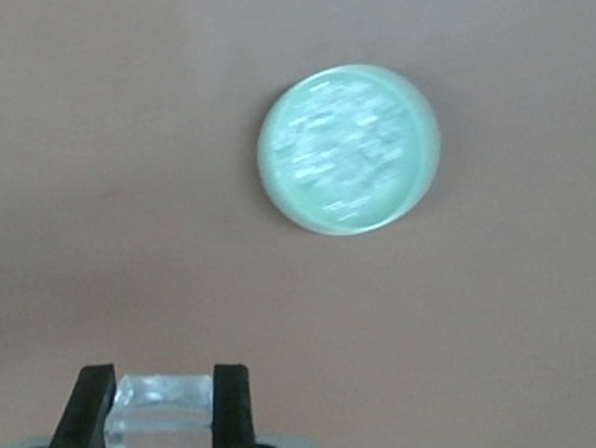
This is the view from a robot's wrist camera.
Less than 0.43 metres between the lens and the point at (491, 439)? No
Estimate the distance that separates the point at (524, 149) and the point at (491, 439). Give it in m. 0.26 metres
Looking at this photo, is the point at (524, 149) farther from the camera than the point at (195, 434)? Yes
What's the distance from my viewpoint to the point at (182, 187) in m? 0.62 metres
